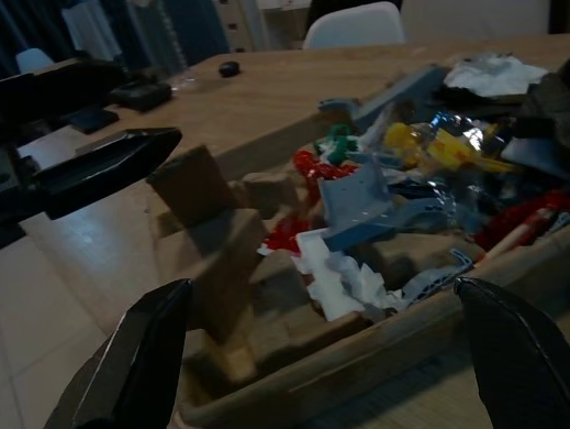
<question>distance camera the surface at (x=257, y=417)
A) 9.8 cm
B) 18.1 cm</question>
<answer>B</answer>
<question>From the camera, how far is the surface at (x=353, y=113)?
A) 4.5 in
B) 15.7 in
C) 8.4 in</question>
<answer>B</answer>
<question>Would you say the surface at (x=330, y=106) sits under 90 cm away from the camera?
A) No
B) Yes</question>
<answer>B</answer>
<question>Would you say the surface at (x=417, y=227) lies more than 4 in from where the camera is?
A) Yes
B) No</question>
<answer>A</answer>
